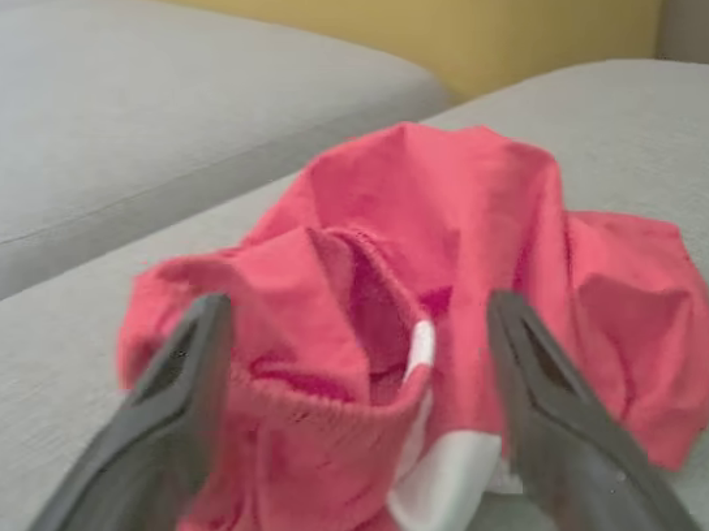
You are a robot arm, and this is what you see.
(1) How far does the point at x=192, y=270 lie from the point of view of this shot?
Solution: approximately 145 mm
(2) Depth to the garment located at x=435, y=206, please.
Solution: approximately 236 mm
(3) Are the camera and the point at x=455, y=160 separated by more than 92 mm?
Solution: yes
(4) How far into the scene is the point at x=329, y=404, counting from the camera?
Solution: approximately 133 mm
(5) At what distance from the camera does the point at x=591, y=322 appear?
Solution: approximately 195 mm
